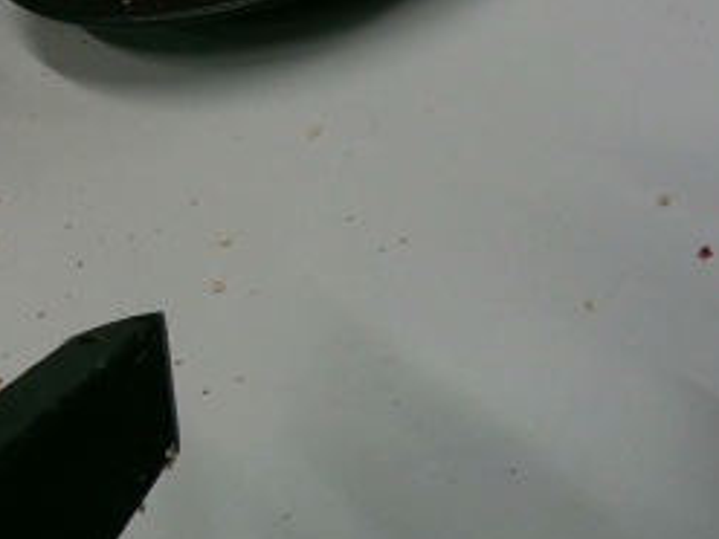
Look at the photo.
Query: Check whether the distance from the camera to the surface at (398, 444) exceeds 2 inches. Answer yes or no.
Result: Yes.
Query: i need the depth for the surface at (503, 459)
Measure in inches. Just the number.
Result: 4.4
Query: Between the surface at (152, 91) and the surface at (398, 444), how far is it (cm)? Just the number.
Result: 14.3
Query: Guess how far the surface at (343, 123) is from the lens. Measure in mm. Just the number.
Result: 173
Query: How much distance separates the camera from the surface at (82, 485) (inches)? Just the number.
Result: 2.8
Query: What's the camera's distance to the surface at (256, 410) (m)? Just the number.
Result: 0.130
